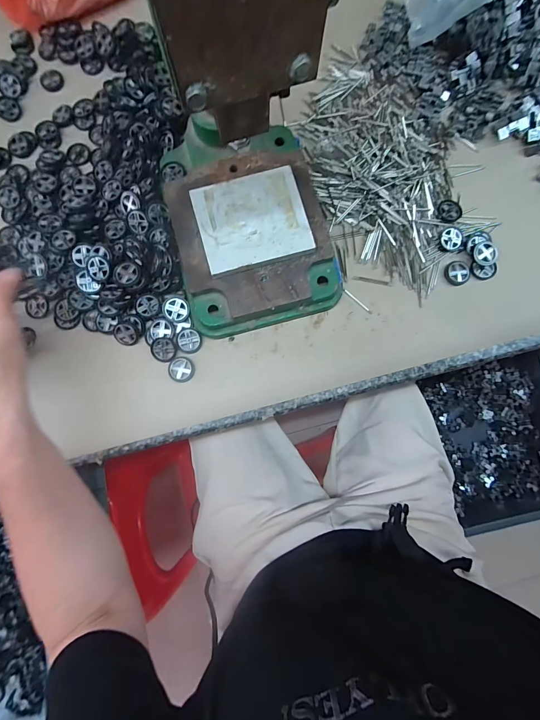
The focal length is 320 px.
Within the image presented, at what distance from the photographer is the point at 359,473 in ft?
1.68

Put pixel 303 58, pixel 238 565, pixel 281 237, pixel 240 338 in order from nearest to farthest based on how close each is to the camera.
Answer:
1. pixel 303 58
2. pixel 281 237
3. pixel 240 338
4. pixel 238 565

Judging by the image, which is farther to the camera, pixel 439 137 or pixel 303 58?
pixel 439 137

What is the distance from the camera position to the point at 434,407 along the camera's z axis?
0.89 m

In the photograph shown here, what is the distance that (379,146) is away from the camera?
1.218 ft

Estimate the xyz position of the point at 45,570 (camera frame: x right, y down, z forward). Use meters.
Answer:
(-0.179, 0.167, 0.254)

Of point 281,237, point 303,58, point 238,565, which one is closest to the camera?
point 303,58

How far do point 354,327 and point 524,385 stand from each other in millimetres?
768

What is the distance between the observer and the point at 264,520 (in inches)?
17.57

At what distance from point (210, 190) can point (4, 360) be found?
0.23 m

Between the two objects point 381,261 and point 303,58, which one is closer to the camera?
point 303,58

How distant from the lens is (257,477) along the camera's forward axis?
0.47 metres

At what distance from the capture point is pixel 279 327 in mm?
357

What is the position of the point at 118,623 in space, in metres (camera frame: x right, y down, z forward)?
(-0.132, 0.230, 0.281)

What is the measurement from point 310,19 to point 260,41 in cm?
2.4

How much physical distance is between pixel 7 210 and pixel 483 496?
3.781ft

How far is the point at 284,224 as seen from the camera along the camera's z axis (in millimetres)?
317

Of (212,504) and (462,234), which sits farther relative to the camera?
(212,504)

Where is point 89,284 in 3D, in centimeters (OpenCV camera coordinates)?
(-19.5, -8.1, 34.2)

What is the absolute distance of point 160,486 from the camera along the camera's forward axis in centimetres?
72.8

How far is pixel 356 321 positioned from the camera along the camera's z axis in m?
0.36

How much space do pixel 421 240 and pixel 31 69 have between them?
0.52 meters

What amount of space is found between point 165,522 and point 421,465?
54.8cm
